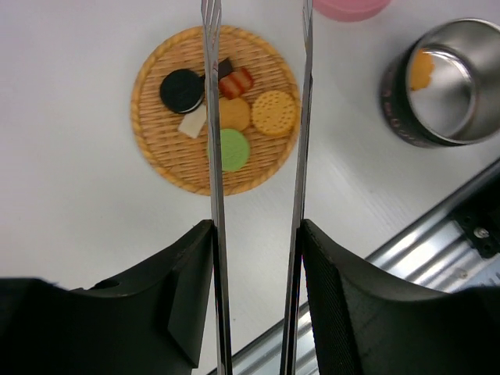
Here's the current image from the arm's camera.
In the picture, would the food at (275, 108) be moved right or left to get to the black cookie at (181, 89)?
A: left
B: right
A: left

The food is the destination. Which way should the orange cookie at (423, 66) be pushed: left or right?
A: left
B: right
A: left

Judging by the image, which way, down or up, should the black cookie at (181, 89) go to reach the green disc?
A: down
B: up
A: down

With the green disc as the reference, is the orange cookie at (423, 66) down or up on screen?
A: down
B: up
B: up

Express, in the camera's frame, the shift needed to bring the food at (275, 108) to the location of the green disc at (235, 146): left/right, up/down, forward/back.
A: left 0.04 m / up 0.04 m / forward 0.00 m
B: left 0.04 m / down 0.04 m / forward 0.00 m
C: right 0.04 m / up 0.04 m / forward 0.00 m
D: right 0.04 m / down 0.04 m / forward 0.00 m
B: left 0.04 m / down 0.04 m / forward 0.00 m

Is the black cookie at (181, 89) slimmer than 0.018 m?
A: Yes
B: No
B: No

